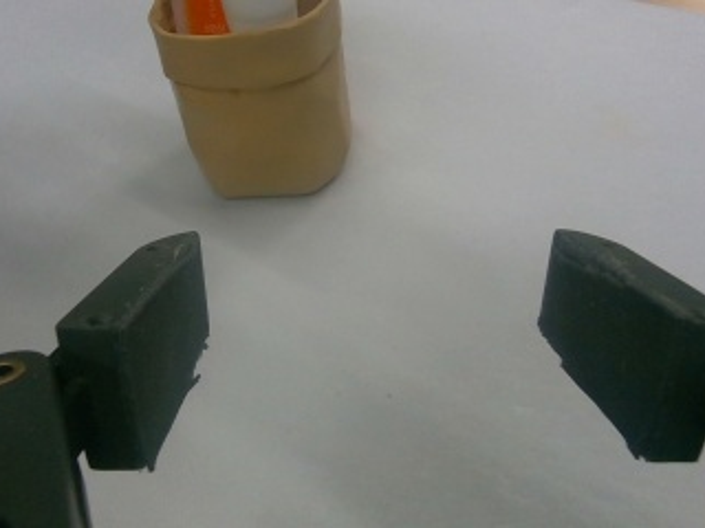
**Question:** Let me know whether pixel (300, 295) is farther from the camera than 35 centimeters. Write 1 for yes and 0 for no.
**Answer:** 0

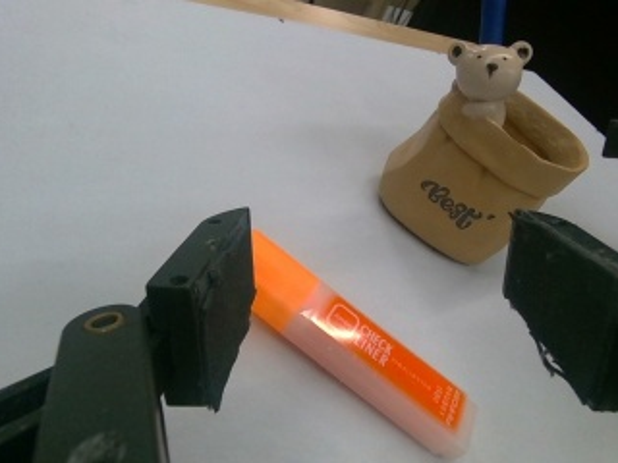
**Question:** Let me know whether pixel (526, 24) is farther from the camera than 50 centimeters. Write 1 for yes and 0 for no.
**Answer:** 1

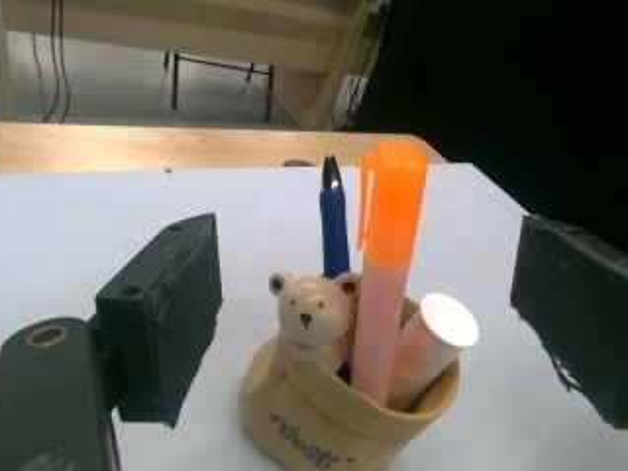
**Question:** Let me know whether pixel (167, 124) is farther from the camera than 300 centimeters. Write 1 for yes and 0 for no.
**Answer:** 0

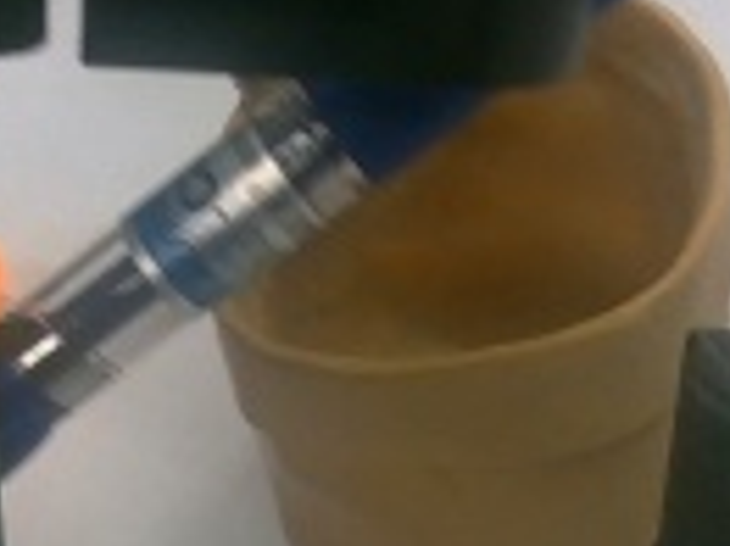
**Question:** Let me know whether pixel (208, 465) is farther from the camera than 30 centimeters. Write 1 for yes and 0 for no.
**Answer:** 0

